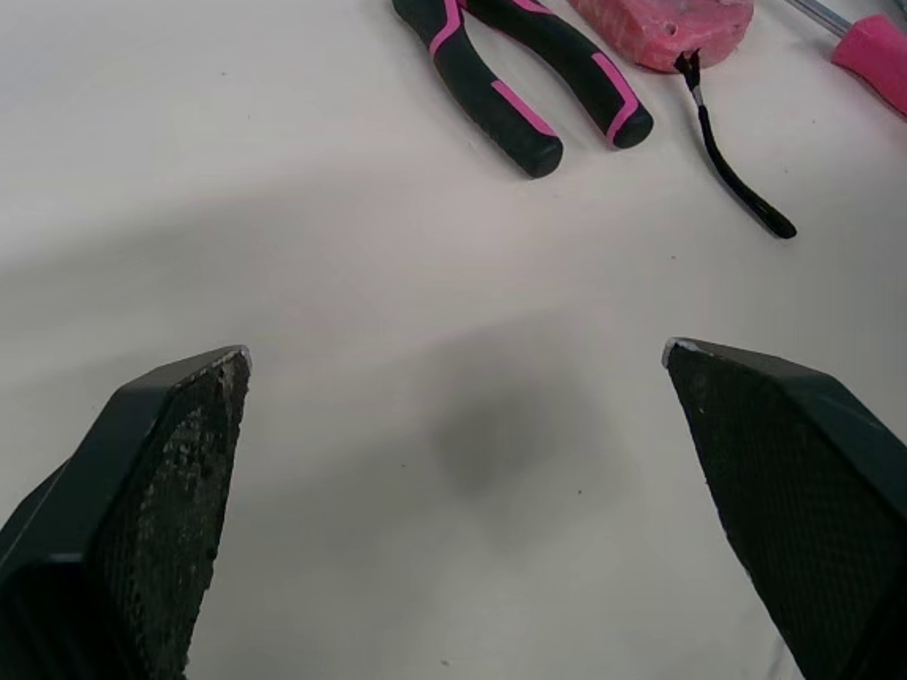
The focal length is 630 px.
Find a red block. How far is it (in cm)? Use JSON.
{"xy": [659, 3], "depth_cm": 21.9}
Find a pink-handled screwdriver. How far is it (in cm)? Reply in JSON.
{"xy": [869, 51], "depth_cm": 23.1}
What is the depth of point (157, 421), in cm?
6.8
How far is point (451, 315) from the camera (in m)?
0.150
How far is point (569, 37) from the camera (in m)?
0.204
